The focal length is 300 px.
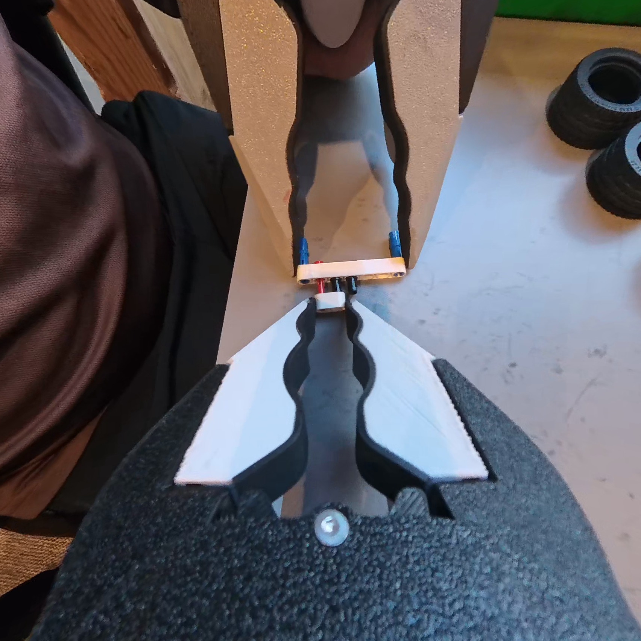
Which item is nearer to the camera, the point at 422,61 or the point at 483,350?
the point at 422,61

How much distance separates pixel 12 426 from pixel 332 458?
0.198m

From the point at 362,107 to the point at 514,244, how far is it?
121mm

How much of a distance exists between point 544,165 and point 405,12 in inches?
4.69

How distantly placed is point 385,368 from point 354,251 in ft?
0.288

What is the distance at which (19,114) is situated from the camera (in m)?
0.175

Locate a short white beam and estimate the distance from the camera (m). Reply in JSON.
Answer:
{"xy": [329, 300], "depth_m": 0.148}

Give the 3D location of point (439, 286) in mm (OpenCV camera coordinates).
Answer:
(62, -17, 155)

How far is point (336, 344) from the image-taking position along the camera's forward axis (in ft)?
0.495

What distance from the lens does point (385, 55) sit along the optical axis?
0.107m

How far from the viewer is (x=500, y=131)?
0.578 ft

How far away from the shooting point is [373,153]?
17.9cm

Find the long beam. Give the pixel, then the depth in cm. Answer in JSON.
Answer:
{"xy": [350, 271], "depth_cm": 15.2}

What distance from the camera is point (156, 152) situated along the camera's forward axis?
0.300 meters

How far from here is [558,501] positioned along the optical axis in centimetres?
5.6

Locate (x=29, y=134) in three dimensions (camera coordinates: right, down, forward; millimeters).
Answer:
(-159, -101, 179)

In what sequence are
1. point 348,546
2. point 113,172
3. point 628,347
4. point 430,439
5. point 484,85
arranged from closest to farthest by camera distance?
1. point 348,546
2. point 430,439
3. point 628,347
4. point 484,85
5. point 113,172

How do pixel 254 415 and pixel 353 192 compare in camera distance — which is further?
pixel 353 192

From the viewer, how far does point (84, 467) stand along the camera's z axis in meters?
0.229
